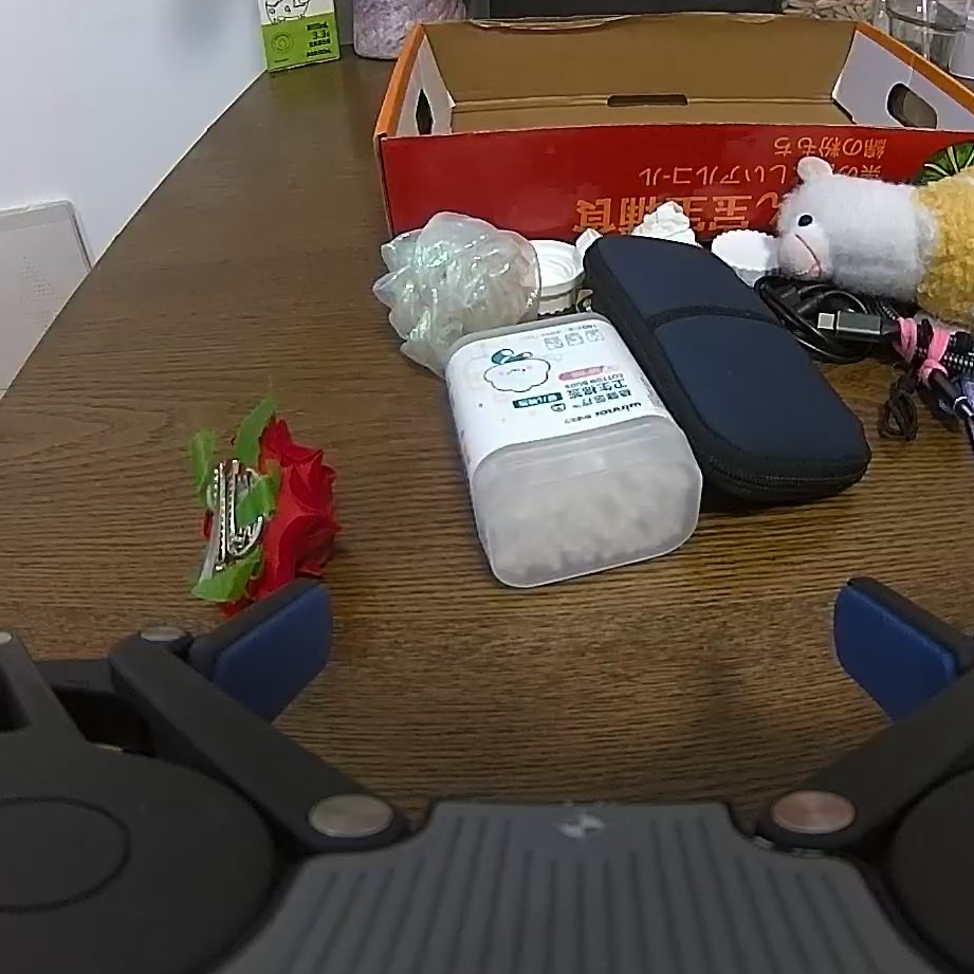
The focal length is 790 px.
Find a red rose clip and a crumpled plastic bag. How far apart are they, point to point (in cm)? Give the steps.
Red rose clip: pixel (264, 509), depth ≈ 21.8 cm
Crumpled plastic bag: pixel (455, 287), depth ≈ 29.4 cm
Gap across the image ≈ 8.7 cm
Depth gap = 29.4 − 21.8 = 7.6 cm
Total distance = √(gap across the image² + depth gap²) = √(8.7² + 7.6²) = 11.6 cm
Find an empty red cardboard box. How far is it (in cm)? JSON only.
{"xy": [698, 181], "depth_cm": 36.2}
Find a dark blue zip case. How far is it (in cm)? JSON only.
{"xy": [719, 371], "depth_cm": 26.2}
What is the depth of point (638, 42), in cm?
53.1
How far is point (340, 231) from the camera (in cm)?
41.9
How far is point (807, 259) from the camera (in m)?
0.329
